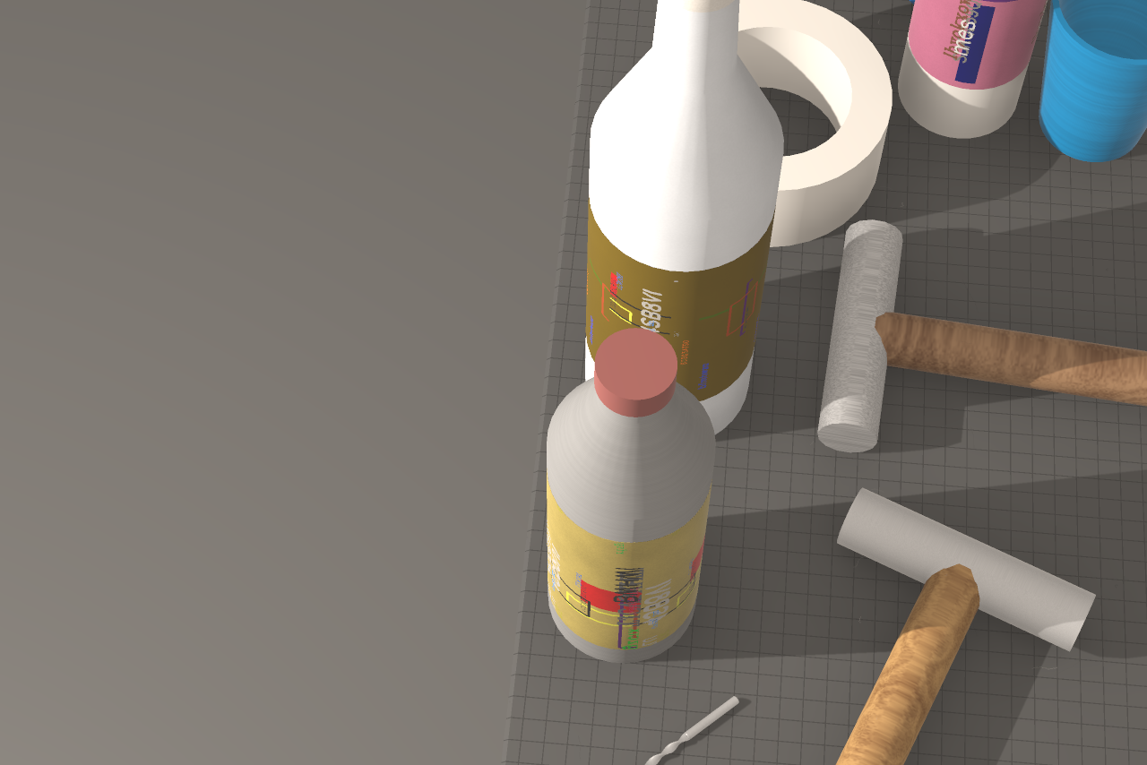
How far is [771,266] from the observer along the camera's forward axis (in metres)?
1.080

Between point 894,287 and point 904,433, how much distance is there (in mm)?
69

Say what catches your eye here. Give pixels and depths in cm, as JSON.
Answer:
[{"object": "hammer", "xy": [942, 348], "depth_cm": 103.1}]

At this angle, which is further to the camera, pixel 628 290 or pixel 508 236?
pixel 508 236

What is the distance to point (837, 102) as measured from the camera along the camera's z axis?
1.103m

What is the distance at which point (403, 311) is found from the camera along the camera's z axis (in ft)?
6.486

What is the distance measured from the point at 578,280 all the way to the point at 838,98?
0.514 feet

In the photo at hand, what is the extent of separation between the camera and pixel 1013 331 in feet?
3.400

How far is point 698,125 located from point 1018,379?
0.861ft

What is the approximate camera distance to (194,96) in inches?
82.25

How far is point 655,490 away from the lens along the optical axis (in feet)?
2.789

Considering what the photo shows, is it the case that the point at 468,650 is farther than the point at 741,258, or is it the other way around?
the point at 468,650

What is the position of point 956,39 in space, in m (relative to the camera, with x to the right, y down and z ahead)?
(0.178, -0.159, 1.054)

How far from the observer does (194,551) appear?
1.863m

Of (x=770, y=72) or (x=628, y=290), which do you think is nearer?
(x=628, y=290)

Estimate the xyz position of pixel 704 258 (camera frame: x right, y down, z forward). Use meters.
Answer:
(0.052, -0.049, 0.893)

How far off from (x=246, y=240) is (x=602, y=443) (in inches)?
47.98

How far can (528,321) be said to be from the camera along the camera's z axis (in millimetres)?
1973
